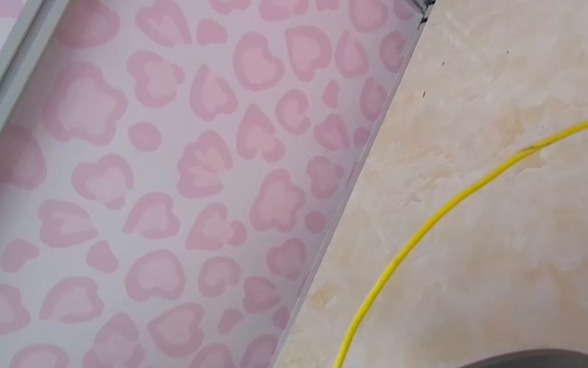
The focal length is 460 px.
(1) The surface at (516, 335) and the surface at (207, 53): which of them is farther from the lens?
Solution: The surface at (207, 53).
(2) Is the surface at (13, 93) at less than 300 mm from the camera?
Solution: No.
(3) What distance is there between the surface at (305, 334) and the surface at (13, 93)? Measure in millimeters. No need to be exact.
Solution: 402 mm.
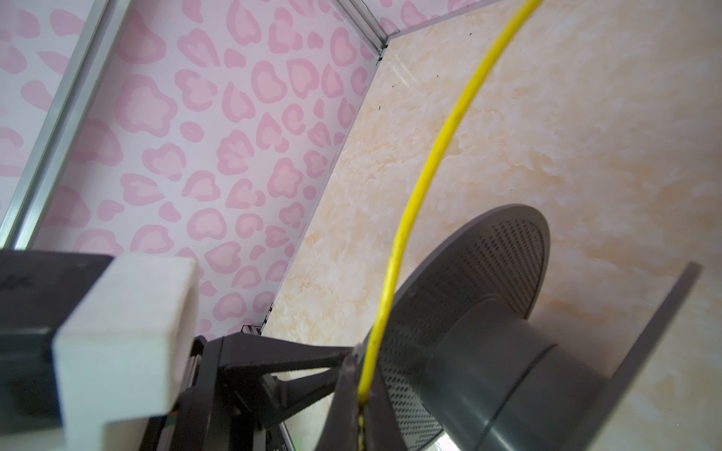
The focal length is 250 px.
(4) The surface at (167, 63) and the surface at (245, 195): which of them is farther from the lens?
Solution: The surface at (245, 195).
(5) Is the surface at (416, 286) at less than 200 mm from the camera?
Solution: Yes.
(6) What distance is there between the surface at (245, 195) and the surface at (416, 286)? Measure in millimeters. No need to be exact.
Solution: 528 mm.
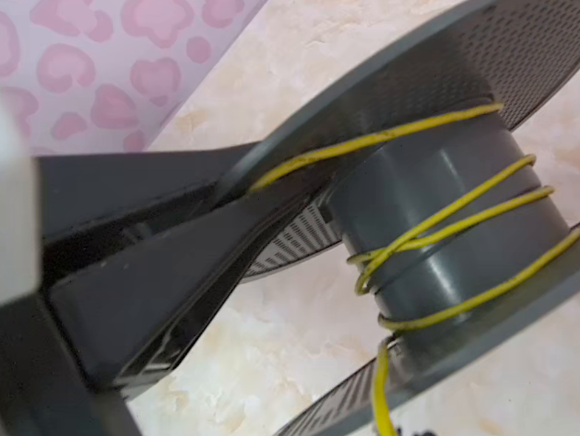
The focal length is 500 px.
(7) The surface at (152, 257) and the surface at (413, 177): which of them is farther from the lens?
Solution: The surface at (413, 177).
(8) Is the surface at (216, 111) at less than 1000 mm from the camera?
Solution: Yes.
(9) What distance is there between the surface at (139, 108) and the surface at (413, 177)? Measure in millimeters. No need to be exact.
Solution: 634 mm.
